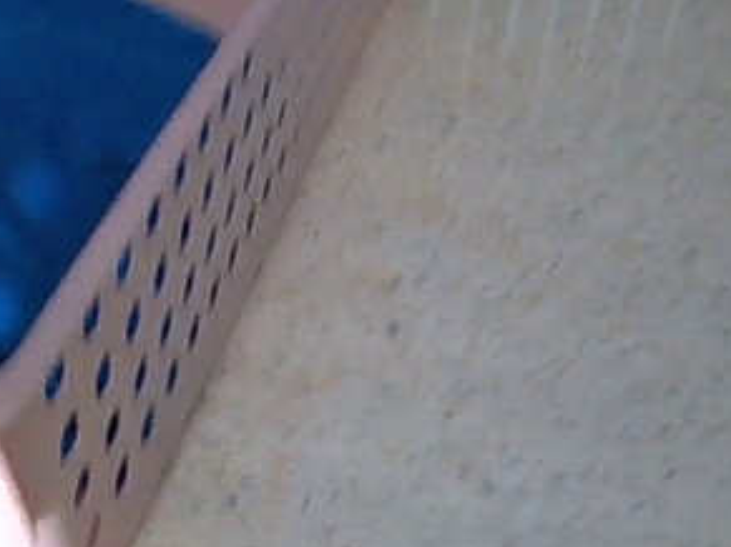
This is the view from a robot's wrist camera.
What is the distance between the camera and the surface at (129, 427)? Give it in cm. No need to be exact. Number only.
20
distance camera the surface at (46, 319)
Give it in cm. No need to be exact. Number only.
15
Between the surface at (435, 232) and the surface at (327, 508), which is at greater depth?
surface at (435, 232)
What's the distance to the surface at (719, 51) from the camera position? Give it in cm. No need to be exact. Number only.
39
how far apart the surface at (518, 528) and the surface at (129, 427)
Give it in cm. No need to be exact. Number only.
9
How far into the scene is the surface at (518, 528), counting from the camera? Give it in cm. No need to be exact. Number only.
22
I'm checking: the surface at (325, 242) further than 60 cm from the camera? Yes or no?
no
